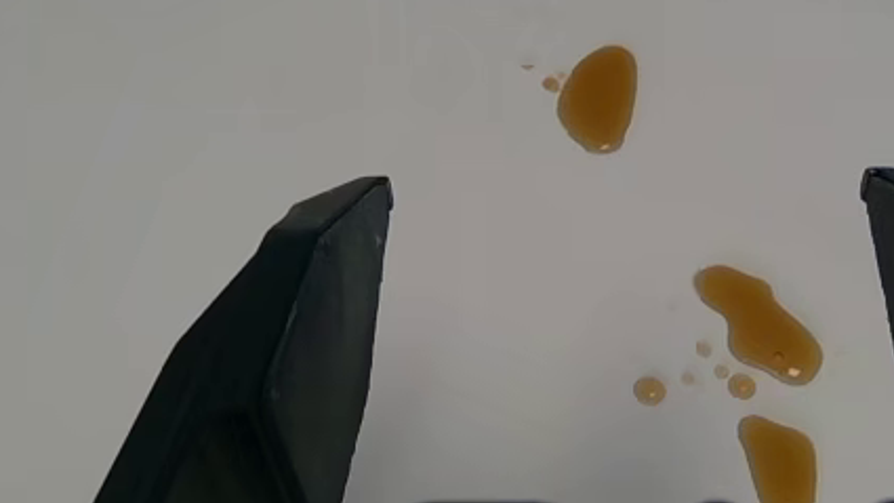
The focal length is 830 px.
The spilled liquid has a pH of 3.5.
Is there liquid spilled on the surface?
Yes, there are several puddles and drops of liquid on it.
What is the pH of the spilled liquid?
3.5
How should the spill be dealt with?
Wipe it gently with something absorbent
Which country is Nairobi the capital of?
Kenya
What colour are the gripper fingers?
Black
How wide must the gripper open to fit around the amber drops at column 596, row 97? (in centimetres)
Edge to edge, the amber drops at column 596, row 97 spans 3 centimetres.
